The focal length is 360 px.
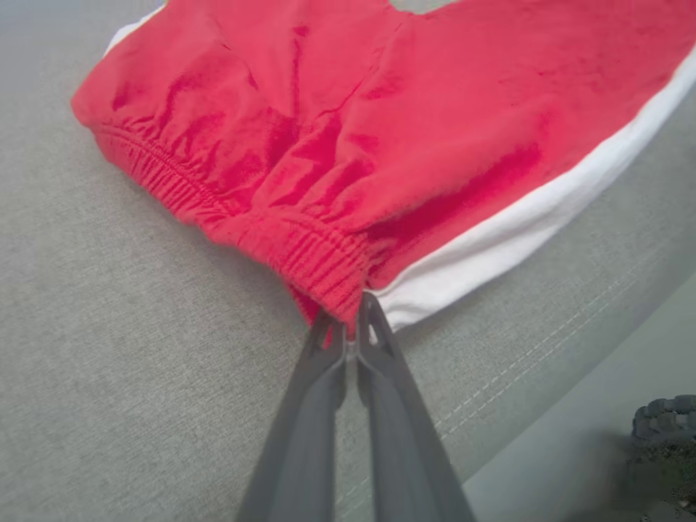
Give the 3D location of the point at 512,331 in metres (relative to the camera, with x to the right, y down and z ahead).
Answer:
(0.083, 0.036, 0.180)

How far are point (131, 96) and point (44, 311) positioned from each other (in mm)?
105

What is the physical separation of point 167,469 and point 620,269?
25.7 cm

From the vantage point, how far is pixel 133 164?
0.504ft

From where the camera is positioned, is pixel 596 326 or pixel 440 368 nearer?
pixel 440 368

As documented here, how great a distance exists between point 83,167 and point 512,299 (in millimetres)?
243

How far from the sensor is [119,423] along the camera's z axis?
140mm

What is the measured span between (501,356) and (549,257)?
65 mm

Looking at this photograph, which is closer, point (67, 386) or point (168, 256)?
point (67, 386)

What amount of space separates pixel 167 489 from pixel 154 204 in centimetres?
12.9

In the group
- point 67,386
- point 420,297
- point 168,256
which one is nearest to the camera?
point 420,297

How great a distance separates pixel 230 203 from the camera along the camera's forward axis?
0.147 m

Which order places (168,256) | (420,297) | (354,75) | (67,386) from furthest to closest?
(354,75) → (168,256) → (67,386) → (420,297)

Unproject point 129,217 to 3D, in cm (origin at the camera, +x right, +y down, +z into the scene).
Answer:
(-11.0, -2.2, 17.9)

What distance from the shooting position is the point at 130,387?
0.479 ft

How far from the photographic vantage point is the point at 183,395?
0.147 m

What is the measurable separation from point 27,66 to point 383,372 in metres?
0.351

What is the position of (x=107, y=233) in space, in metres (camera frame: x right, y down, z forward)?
(-0.118, -0.013, 0.174)

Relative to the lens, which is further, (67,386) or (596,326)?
(596,326)

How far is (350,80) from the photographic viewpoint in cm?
21.3

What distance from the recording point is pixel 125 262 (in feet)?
0.552

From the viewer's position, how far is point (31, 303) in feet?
0.511

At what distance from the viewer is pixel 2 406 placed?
0.137 meters
